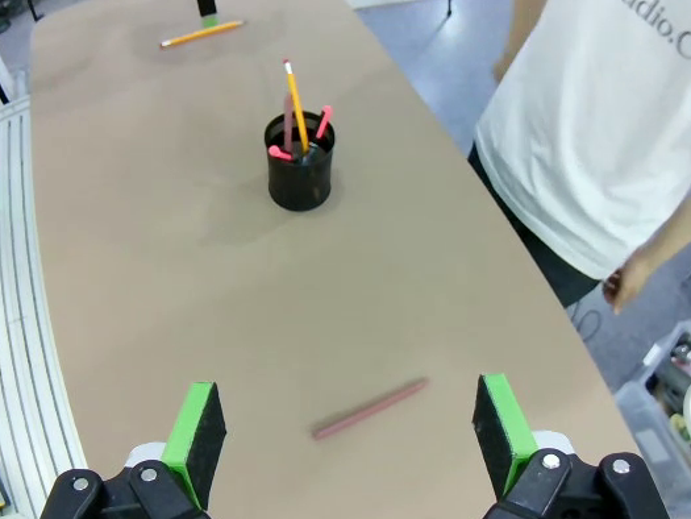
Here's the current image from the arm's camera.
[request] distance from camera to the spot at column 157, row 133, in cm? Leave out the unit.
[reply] 64.6
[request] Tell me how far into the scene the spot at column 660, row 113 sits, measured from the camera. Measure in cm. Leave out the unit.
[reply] 45.8
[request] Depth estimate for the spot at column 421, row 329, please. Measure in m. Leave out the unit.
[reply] 0.549
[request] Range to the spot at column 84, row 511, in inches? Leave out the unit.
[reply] 3.3
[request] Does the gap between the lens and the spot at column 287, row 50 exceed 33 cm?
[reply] yes
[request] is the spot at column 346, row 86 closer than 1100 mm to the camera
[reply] yes
